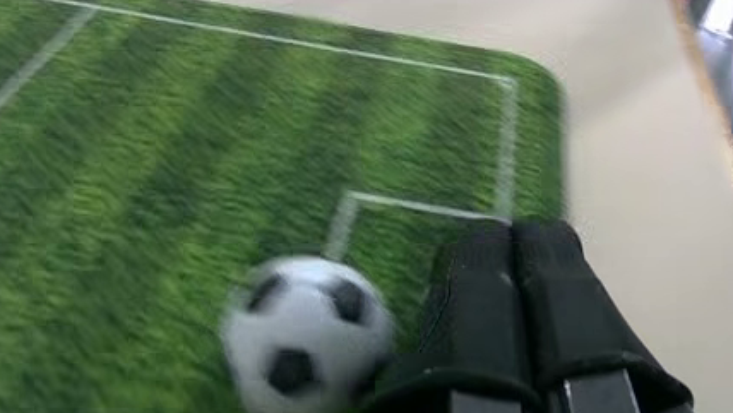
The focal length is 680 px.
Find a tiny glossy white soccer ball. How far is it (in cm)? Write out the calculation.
Pixel: (307, 335)
Edge pixels: (223, 341), (393, 341)
Span in pixels = 393 - 223 = 170 px
True span ≈ 2.4 cm
Distance from the camera = focal length × true span / span in pixels = 680 × 2.4 / 170 = 9.6 cm
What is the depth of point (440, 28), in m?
0.181
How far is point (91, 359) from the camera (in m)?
0.101
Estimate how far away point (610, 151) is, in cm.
15.0
